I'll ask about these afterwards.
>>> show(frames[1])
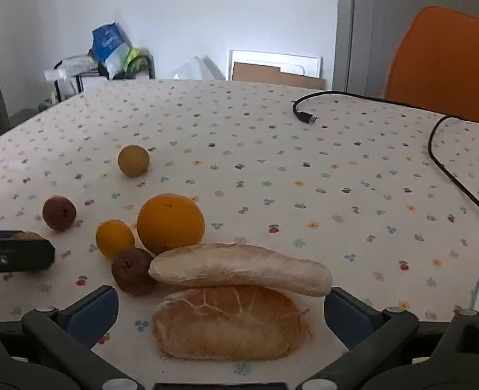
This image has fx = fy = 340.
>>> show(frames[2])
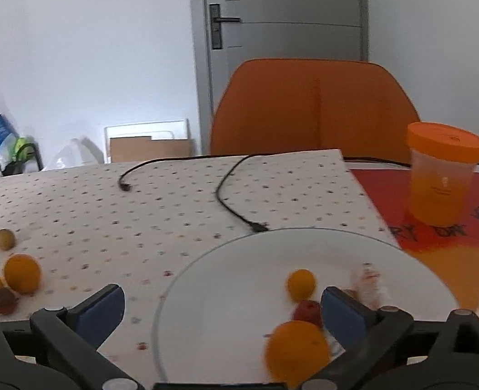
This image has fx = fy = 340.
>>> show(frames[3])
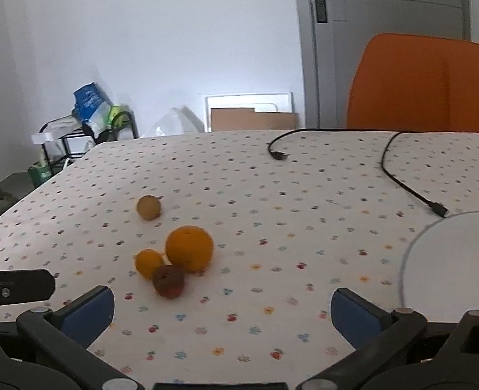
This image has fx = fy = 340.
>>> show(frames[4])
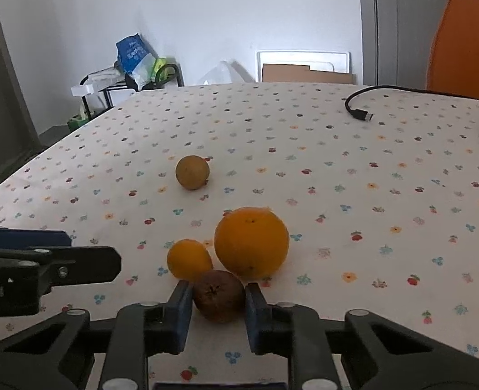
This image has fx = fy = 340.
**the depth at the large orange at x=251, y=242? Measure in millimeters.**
about 166 mm

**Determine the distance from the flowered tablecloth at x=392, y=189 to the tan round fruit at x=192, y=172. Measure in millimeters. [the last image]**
about 148 mm

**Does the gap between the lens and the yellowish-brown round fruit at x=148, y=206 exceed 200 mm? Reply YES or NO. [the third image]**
YES

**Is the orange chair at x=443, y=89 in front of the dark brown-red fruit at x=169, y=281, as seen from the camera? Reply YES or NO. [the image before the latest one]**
NO

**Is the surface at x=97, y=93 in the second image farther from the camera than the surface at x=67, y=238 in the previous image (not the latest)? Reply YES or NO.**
YES

